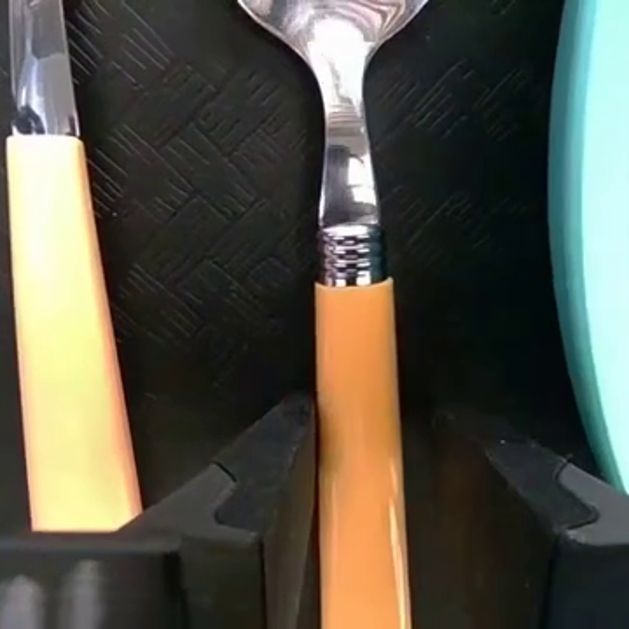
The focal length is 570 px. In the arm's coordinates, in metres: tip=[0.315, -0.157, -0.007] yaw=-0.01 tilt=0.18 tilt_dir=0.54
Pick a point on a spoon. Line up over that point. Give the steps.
Spoon: pixel (357, 402)
Spot straight below the gripper: (377, 418)
Offset right in the image ≈ -0.007 m
Offset up in the image ≈ 0.011 m
Image right, in the arm's axes = (cos(yaw), sin(yaw)) = (cos(-0.01), sin(-0.01)) = (1.000, -0.010)
Image up, in the arm's axes = (-sin(yaw), cos(yaw)) = (0.010, 1.000)
Move = offset right × image right + offset up × image up = -0.007 × (1.000, -0.010) + 0.011 × (0.010, 1.000) = (-0.007, 0.011) m
Target = tip + move = (0.315, -0.157) + (-0.007, 0.011) = (0.308, -0.146) m
Distance to move = √((-0.007)² + 0.011²) = 0.013 m
Lined up before moving (within 0.02 m)? 0.013 < 0.02, so yes
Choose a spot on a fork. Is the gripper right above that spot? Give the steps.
Fork: pixel (62, 350)
Spot straight below the gripper: (377, 418)
Offset right in the image ≈ -0.052 m
Offset up in the image ≈ 0.020 m
Image right, in the arm's axes = (cos(yaw), sin(yaw)) = (cos(-0.01), sin(-0.01)) = (1.000, -0.010)
Image up, in the arm's axes = (-sin(yaw), cos(yaw)) = (0.010, 1.000)
Move = offset right × image right + offset up × image up = -0.052 × (1.000, -0.010) + 0.020 × (0.010, 1.000) = (-0.052, 0.021) m
Target = tip + move = (0.315, -0.157) + (-0.052, 0.021) = (0.263, -0.136) m
Distance to move = √((-0.052)² + 0.021²) = 0.056 m
Lined up (within 0.02 m)? 0.056 ≥ 0.02, so no
